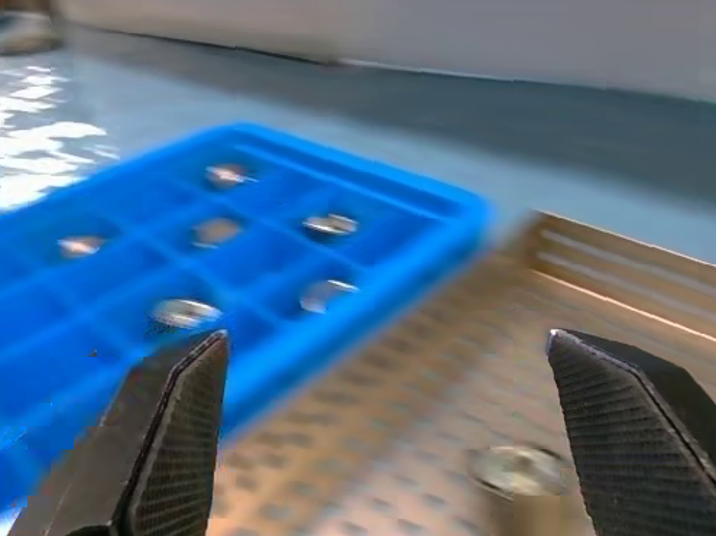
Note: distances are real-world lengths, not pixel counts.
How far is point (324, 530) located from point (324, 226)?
0.180 metres

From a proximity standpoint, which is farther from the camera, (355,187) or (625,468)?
(355,187)

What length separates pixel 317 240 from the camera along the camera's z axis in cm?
33.8

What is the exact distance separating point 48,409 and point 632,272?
0.947 ft

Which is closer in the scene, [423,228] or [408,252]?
[408,252]

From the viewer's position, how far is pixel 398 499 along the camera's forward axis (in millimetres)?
222

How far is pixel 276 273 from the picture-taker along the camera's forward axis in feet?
0.996

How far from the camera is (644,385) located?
7.8 centimetres

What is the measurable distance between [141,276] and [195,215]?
6.3cm

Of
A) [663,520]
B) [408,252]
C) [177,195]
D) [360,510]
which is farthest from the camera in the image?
[177,195]

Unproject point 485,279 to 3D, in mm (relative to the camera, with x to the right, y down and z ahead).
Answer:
(68, 7, 317)

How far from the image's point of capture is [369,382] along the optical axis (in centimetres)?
26.9

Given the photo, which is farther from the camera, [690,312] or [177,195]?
[177,195]

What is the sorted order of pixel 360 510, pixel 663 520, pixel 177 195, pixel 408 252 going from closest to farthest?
1. pixel 663 520
2. pixel 360 510
3. pixel 408 252
4. pixel 177 195

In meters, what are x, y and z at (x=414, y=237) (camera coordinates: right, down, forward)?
(0.030, -0.016, 0.314)

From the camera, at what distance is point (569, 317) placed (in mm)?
303

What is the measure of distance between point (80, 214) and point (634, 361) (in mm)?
345

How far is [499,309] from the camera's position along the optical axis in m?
0.310

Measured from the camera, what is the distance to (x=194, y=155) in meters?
0.403

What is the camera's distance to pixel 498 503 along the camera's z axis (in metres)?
0.199

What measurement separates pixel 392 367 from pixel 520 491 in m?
0.095

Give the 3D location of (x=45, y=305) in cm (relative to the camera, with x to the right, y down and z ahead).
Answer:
(-16.3, 2.0, 28.8)

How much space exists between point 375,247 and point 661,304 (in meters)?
0.148
